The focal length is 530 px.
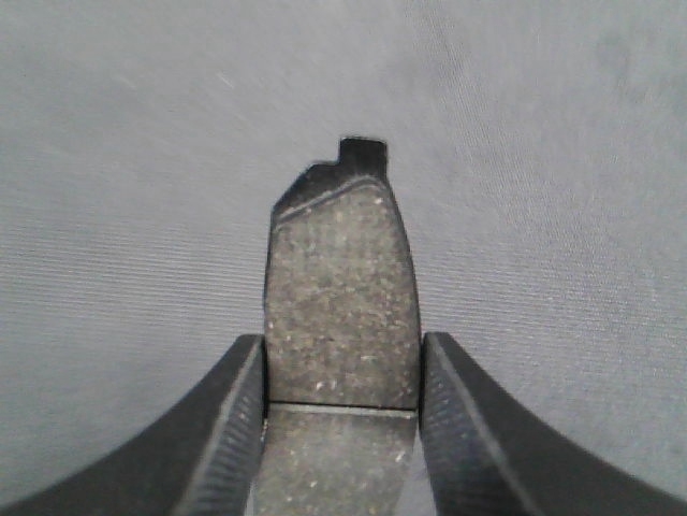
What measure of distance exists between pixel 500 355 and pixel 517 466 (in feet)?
0.669

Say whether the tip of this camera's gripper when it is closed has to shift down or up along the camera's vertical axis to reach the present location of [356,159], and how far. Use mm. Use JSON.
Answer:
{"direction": "up", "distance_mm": 48}

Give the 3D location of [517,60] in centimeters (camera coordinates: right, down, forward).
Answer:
(9.6, -10.0, 29.5)

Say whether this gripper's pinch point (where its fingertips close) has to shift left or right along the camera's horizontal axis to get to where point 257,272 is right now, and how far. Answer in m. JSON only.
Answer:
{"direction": "left", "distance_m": 0.044}

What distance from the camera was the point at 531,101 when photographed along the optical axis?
29.1 centimetres

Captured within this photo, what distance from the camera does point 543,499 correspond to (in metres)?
0.062

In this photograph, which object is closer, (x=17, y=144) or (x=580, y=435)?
(x=580, y=435)

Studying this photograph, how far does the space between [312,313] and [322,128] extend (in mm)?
189

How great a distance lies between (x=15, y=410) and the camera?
0.258 meters

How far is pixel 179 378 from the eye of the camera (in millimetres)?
261

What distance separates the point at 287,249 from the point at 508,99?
220 mm

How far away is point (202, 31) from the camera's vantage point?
0.973 ft

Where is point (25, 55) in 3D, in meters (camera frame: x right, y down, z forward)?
(-0.173, -0.101, 0.293)

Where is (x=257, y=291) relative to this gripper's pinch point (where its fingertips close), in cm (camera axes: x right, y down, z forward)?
(-4.4, -0.4, 14.9)

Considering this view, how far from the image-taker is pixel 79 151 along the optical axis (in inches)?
11.12

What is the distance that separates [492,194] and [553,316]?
6.9 cm

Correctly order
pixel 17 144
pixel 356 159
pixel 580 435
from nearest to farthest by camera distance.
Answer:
pixel 356 159
pixel 580 435
pixel 17 144

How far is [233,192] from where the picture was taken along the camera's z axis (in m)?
0.279

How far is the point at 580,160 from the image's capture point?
0.933ft

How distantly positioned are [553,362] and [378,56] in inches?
7.29

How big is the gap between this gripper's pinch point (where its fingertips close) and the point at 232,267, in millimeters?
162

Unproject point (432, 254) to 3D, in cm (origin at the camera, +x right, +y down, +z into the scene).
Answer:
(4.6, 0.7, 27.4)

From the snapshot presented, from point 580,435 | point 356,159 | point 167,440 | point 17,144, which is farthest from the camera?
point 17,144

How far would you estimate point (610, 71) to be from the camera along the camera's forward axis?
0.967ft

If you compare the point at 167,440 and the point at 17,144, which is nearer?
the point at 167,440

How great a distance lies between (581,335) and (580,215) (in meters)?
0.062
